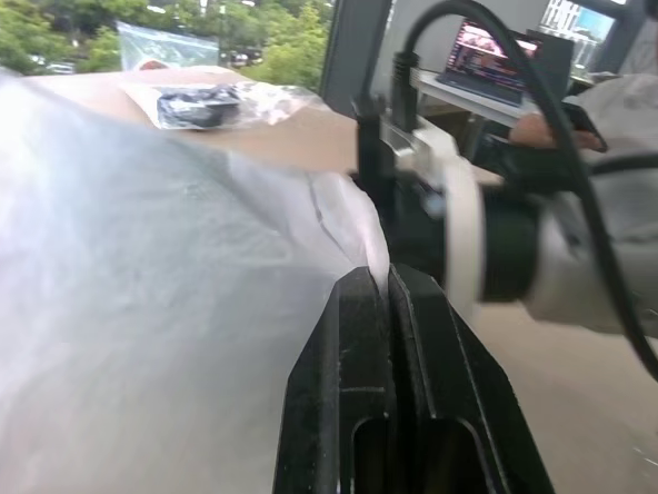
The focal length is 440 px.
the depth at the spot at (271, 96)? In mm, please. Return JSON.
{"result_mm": 604}
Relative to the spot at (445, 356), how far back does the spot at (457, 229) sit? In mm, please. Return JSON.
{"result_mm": 88}
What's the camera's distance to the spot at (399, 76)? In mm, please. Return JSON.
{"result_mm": 170}
